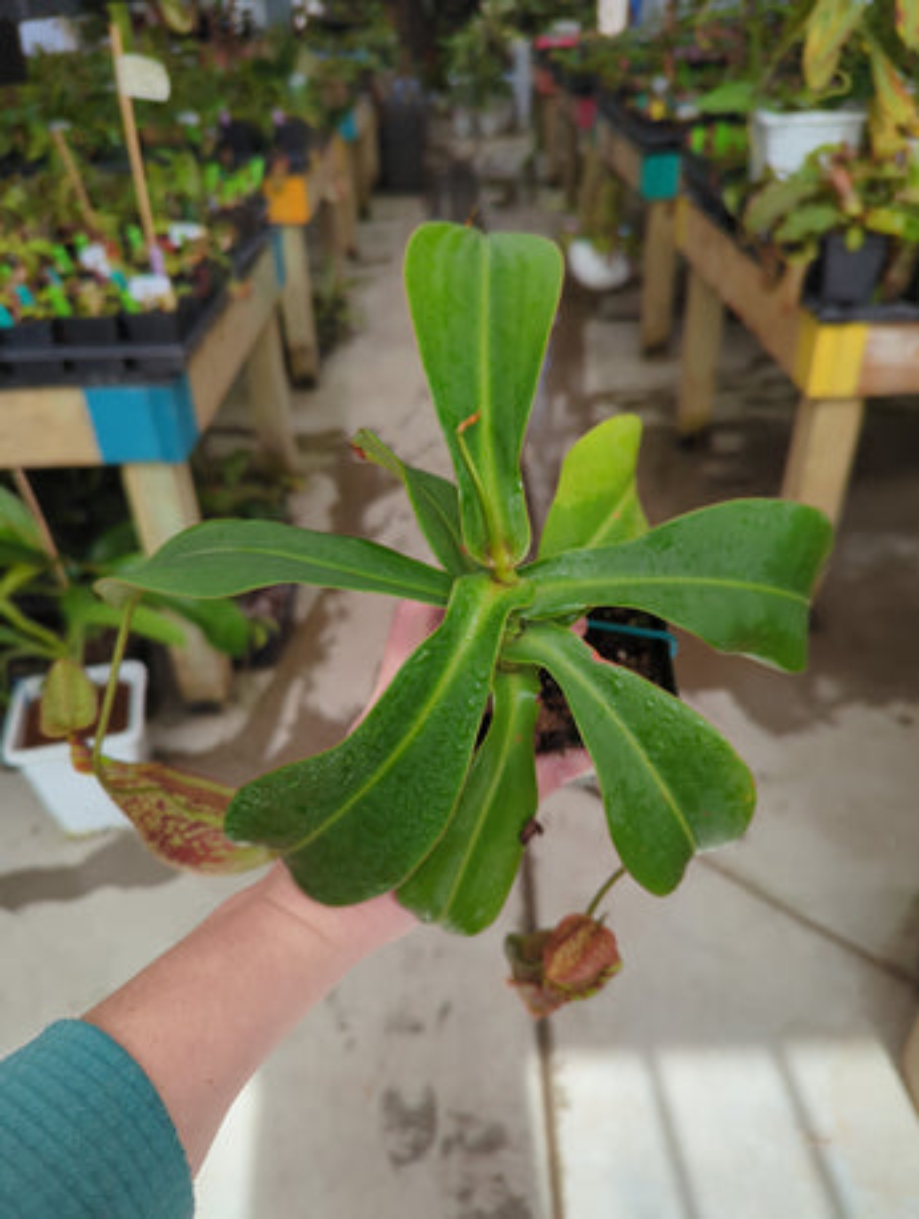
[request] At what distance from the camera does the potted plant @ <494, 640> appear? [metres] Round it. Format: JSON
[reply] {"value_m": 0.62}
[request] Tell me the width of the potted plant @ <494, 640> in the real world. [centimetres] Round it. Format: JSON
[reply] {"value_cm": 33}
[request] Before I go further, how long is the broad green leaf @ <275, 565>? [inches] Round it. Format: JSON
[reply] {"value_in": 7}
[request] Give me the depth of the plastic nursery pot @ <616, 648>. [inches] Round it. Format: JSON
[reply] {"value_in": 30}
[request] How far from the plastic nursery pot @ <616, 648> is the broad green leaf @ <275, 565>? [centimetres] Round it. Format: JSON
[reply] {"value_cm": 23}
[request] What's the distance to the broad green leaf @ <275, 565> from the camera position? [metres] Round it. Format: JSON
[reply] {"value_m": 0.62}
